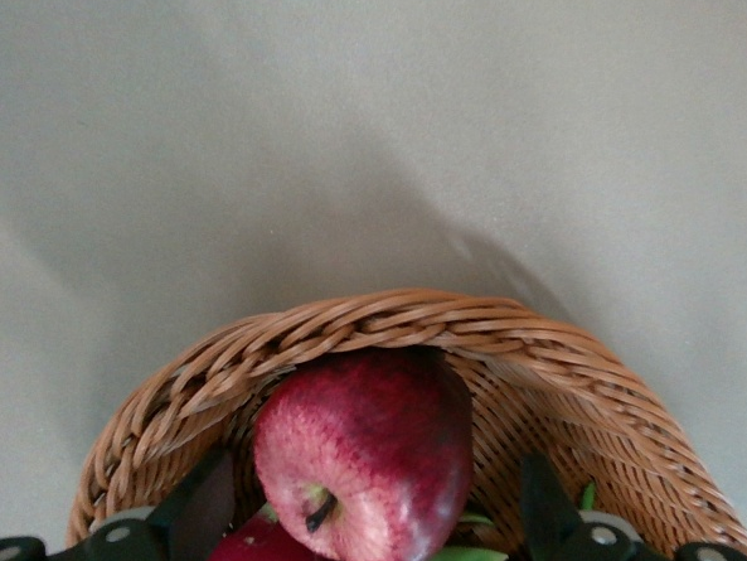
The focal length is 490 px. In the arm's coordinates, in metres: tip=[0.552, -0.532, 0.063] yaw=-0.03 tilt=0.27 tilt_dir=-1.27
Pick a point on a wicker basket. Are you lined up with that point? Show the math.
Wicker basket: at (416, 320)
Going straight down, the gripper lands at: (376, 481)
Offset right in the picture: about 0.014 m
Offset up in the picture: about 0.057 m
Picture right, in the arm's axes = (cos(yaw), sin(yaw)) = (cos(-0.03), sin(-0.03)) = (1.000, -0.030)
Picture up, in the arm's axes = (-sin(yaw), cos(yaw)) = (0.030, 1.000)
Move = offset right * picture right + offset up * picture up = 0.014 * (1.000, -0.030) + 0.057 * (0.030, 1.000) = (0.016, 0.057) m
Goal = tip + move = (0.552, -0.532) + (0.016, 0.057) = (0.568, -0.475) m
Distance to move = sqrt(0.016^2 + 0.057^2) = 0.059 m
Lined up (within 0.02 m)? 0.059 >= 0.02, so no
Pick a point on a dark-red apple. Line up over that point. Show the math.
Dark-red apple: at (365, 475)
Going straight down, the gripper lands at: (376, 481)
Offset right in the picture: about -0.004 m
Offset up in the picture: about 0.018 m
Picture right, in the arm's axes = (cos(yaw), sin(yaw)) = (cos(-0.03), sin(-0.03)) = (1.000, -0.030)
Picture up, in the arm's axes = (-sin(yaw), cos(yaw)) = (0.030, 1.000)
Move = offset right * picture right + offset up * picture up = -0.004 * (1.000, -0.030) + 0.018 * (0.030, 1.000) = (-0.003, 0.018) m
Goal = tip + move = (0.552, -0.532) + (-0.003, 0.018) = (0.549, -0.514) m
Distance to move = sqrt((-0.003)^2 + 0.018^2) = 0.018 m
Lined up already (within 0.02 m)? 0.018 < 0.02, so yes
